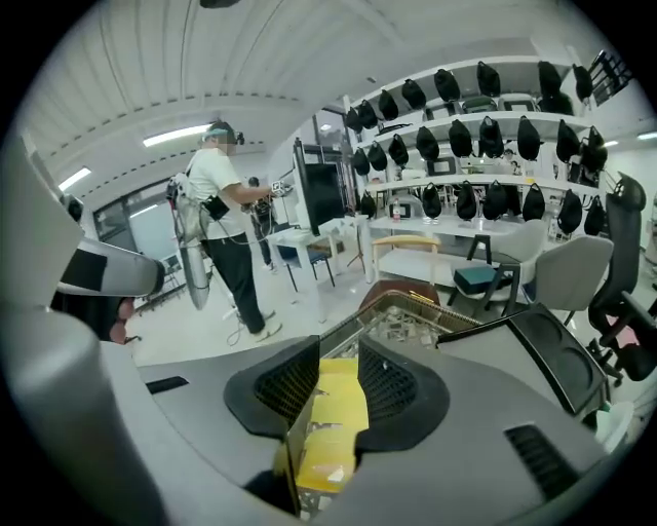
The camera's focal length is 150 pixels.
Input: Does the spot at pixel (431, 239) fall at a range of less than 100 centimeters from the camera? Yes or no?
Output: Yes
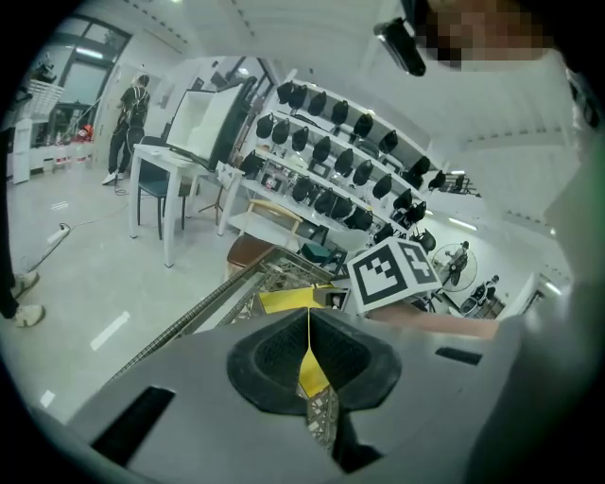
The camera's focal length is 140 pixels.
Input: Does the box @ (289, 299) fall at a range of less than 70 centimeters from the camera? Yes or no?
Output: Yes
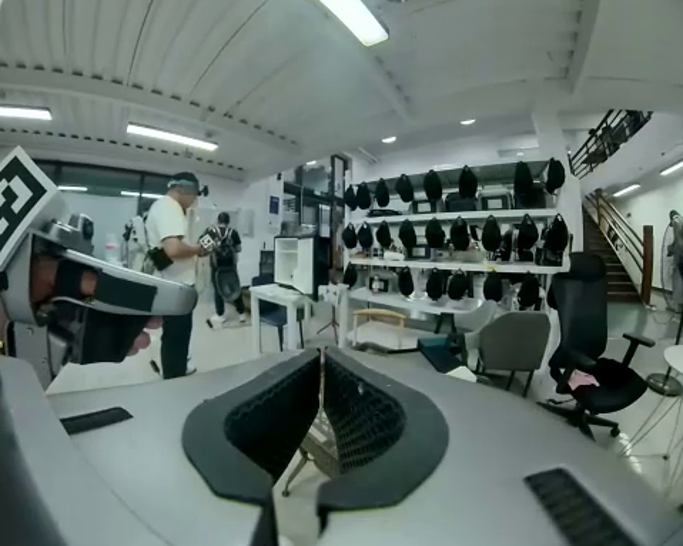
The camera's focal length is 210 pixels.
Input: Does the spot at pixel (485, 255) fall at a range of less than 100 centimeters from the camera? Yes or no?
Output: No
